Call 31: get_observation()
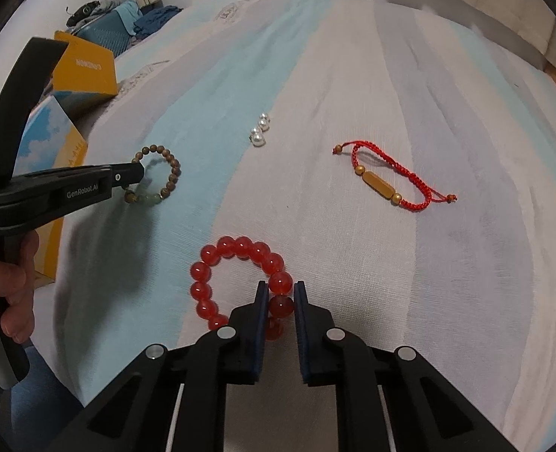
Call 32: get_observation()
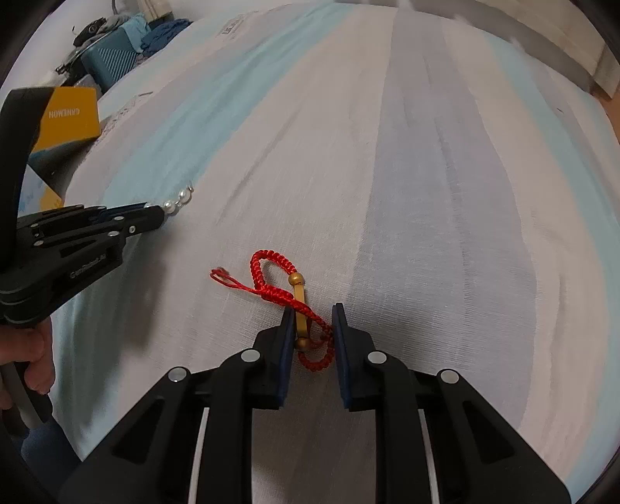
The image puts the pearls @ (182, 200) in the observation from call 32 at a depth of 6.9 inches.
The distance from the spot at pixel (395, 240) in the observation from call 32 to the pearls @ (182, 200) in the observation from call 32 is 6.7 inches.
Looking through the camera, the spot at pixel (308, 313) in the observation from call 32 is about 4.7 inches away.
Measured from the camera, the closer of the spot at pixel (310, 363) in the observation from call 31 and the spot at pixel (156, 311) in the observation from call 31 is the spot at pixel (310, 363) in the observation from call 31.
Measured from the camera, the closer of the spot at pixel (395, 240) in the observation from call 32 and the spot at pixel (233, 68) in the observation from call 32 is the spot at pixel (395, 240) in the observation from call 32.
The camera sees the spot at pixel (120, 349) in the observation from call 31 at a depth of 5.2 inches.
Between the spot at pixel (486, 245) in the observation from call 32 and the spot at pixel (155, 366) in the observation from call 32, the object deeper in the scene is the spot at pixel (486, 245) in the observation from call 32.
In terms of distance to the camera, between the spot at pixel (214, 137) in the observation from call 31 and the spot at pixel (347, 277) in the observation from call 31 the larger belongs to the spot at pixel (214, 137) in the observation from call 31.
